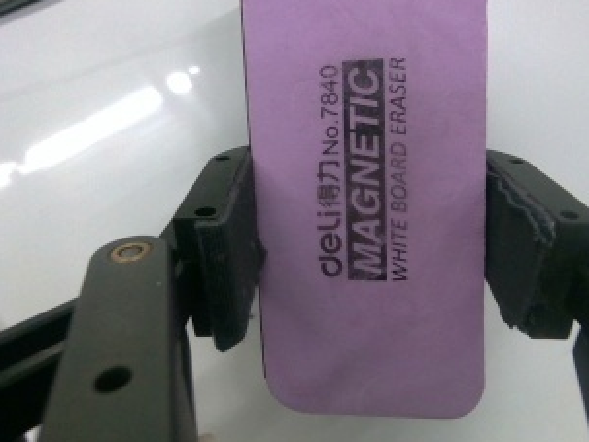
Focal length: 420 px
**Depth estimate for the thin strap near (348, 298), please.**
not in the image

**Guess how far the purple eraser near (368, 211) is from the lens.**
about 10 cm

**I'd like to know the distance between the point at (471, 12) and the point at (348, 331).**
about 8 cm

